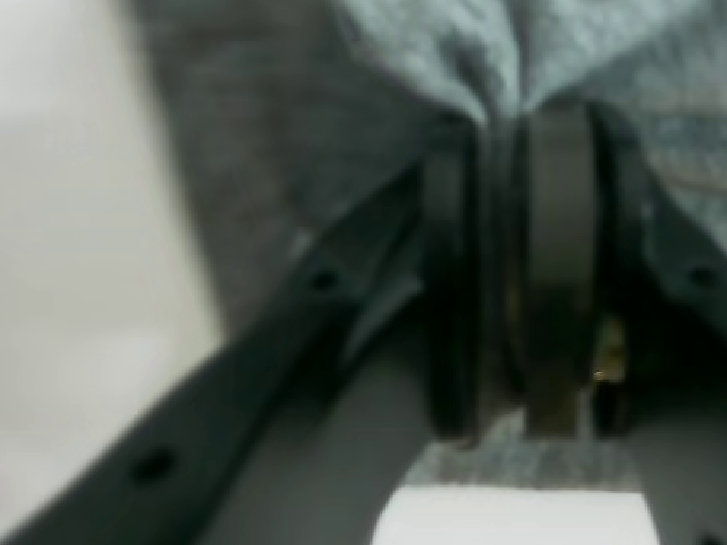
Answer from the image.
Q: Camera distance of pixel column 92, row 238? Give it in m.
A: 0.168 m
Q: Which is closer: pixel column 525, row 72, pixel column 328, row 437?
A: pixel column 328, row 437
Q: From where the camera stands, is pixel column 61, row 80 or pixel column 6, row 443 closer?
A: pixel column 61, row 80
